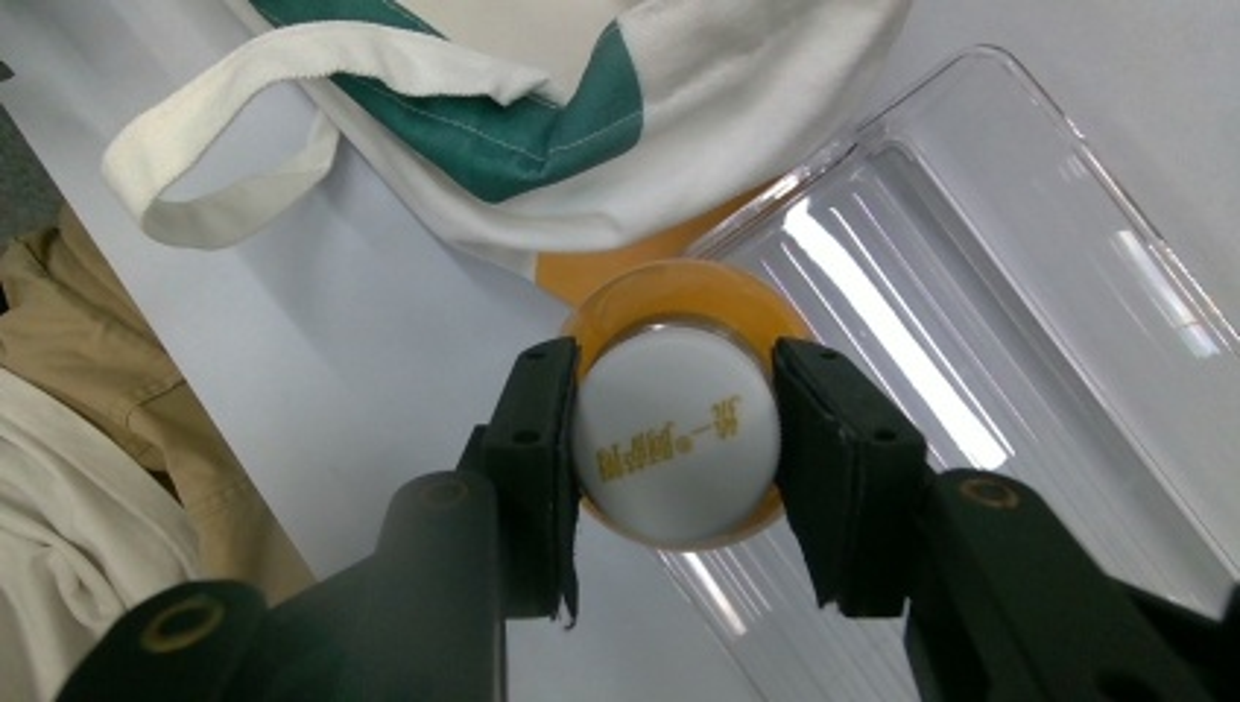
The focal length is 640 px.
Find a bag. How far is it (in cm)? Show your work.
Position in the image: (536, 162)
Edge pixels: (118, 138), (829, 138)
Size in the image = 829 - 118 = 711 px
Physical size ≈ 20.0 cm
Distance from the camera = focal length × physical size / size in the image = 640 × 20.0 / 711 = 18.0 cm
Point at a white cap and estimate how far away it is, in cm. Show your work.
Position in the image: (677, 419)
Edge pixels: (675, 326), (675, 545)
Size in the image = 545 - 326 = 219 px
Physical size ≈ 3.1 cm
Distance from the camera = focal length × physical size / size in the image = 640 × 3.1 / 219 = 9.1 cm
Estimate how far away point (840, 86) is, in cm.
16.5
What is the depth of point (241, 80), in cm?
16.5
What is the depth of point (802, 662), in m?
0.253
